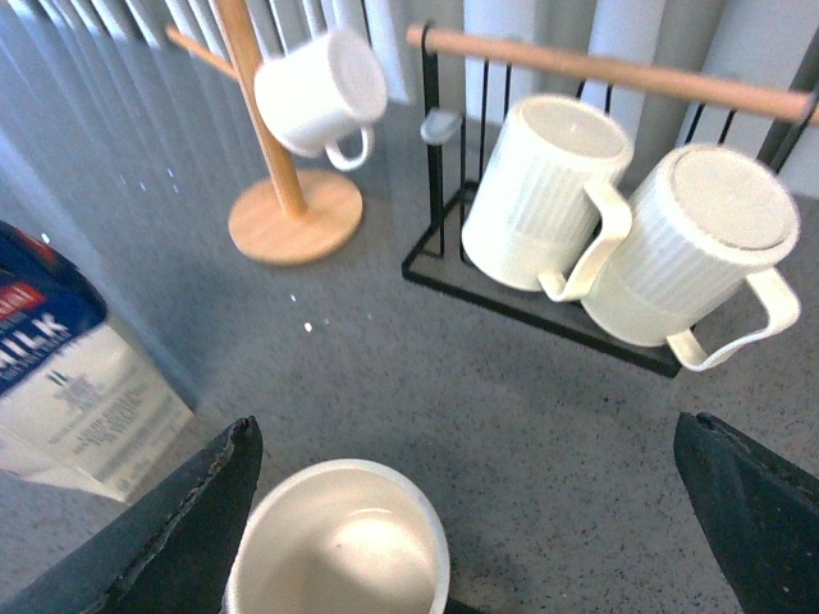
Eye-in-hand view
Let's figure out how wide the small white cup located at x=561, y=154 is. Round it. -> 9 centimeters
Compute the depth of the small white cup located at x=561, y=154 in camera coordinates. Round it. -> 27 centimeters
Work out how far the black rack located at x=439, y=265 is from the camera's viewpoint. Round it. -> 44 centimeters
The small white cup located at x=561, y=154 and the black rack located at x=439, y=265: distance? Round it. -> 19 centimeters
